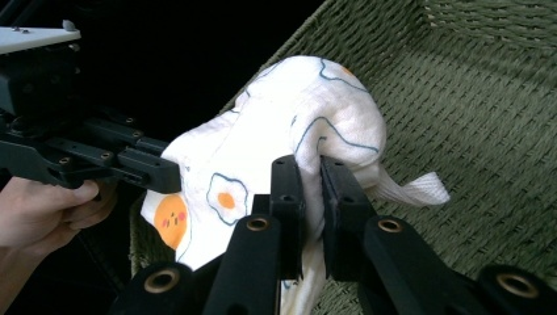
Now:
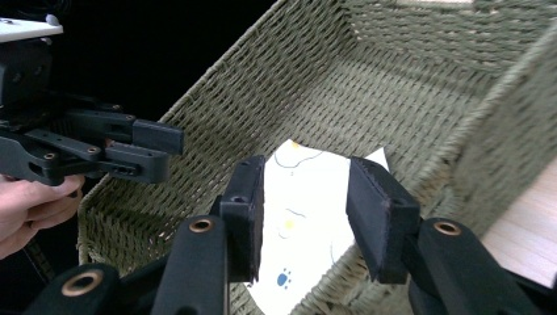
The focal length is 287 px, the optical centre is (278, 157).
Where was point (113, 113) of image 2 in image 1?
moved
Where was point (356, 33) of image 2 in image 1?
[430, 18]
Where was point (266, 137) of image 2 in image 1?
hidden
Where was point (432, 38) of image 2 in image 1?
[543, 24]
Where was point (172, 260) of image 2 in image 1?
on the gripper
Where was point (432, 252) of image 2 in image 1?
on the gripper
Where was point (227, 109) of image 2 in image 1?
hidden
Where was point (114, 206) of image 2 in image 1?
hidden
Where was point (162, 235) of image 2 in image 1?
hidden
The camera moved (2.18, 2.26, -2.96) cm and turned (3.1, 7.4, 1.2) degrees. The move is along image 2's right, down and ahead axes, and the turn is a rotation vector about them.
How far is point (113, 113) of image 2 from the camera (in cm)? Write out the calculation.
Same point in image 1: it moved, so can't triangulate
Estimated depth ~ 23.7 cm
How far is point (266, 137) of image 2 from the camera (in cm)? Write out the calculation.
Same point in image 1: hidden, so can't triangulate
Estimated depth ~ 38.3 cm
